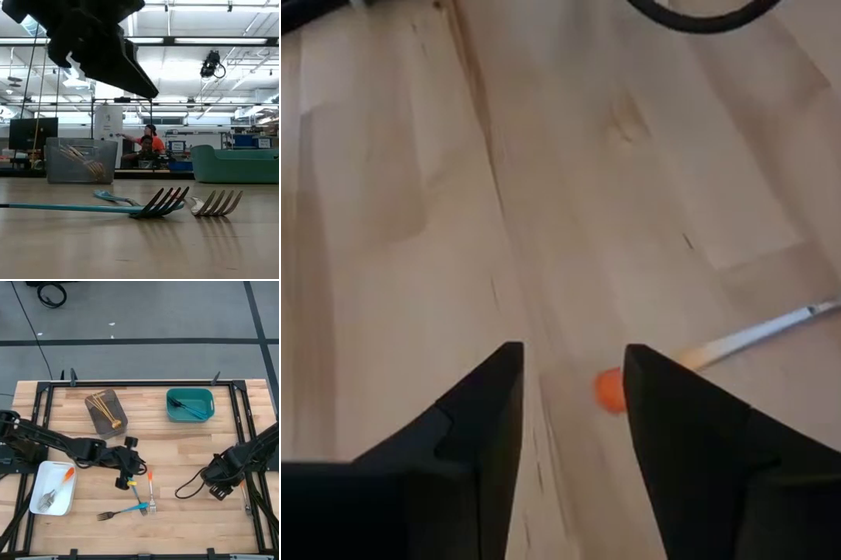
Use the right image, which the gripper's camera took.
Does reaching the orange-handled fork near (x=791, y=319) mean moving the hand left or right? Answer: right
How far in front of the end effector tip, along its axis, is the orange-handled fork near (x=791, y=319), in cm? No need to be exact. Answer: approximately 10 cm
